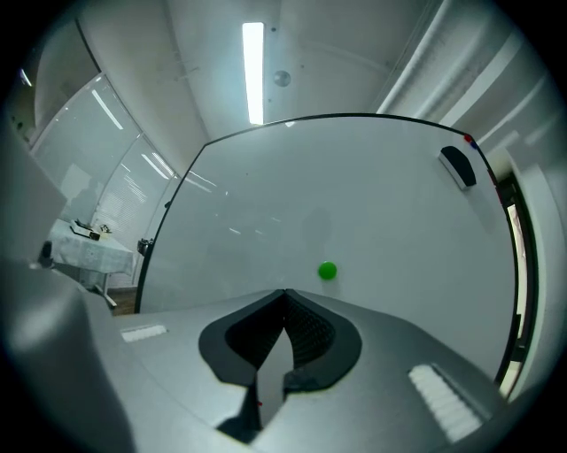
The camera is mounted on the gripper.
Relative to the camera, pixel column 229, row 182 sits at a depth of 15.4 inches.
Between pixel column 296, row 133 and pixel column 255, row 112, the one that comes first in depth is pixel column 296, row 133.
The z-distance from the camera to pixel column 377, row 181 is 9.6 inches.
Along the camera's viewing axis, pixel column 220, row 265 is 11.3 inches out.
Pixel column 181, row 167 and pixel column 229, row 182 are 122.3 inches apart.
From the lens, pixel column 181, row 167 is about 93.4 inches away.
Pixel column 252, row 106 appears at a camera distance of 51.6 inches.
